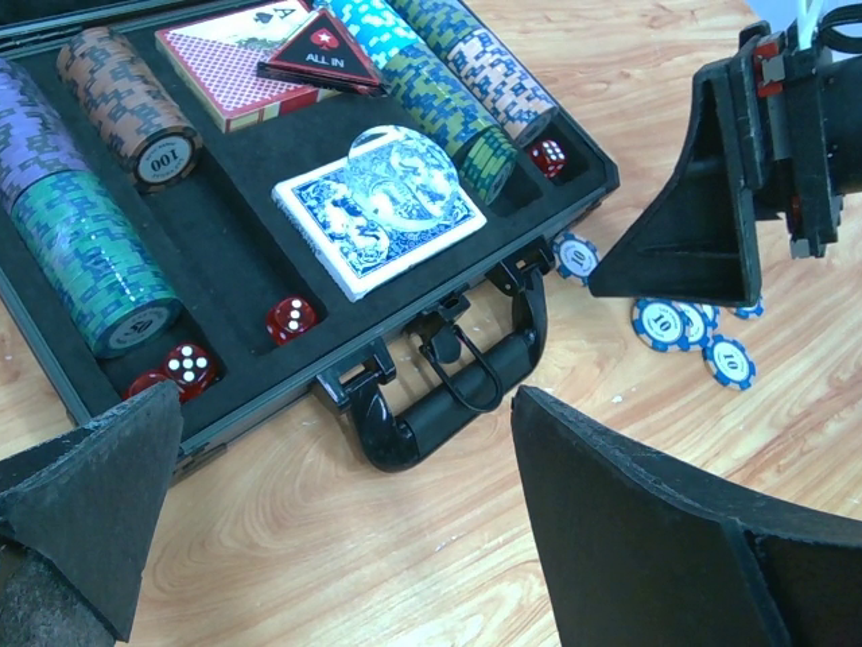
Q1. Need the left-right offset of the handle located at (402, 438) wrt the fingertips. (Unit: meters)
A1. 0.025 meters to the right

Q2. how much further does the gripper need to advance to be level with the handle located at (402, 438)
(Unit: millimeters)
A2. 52 millimeters

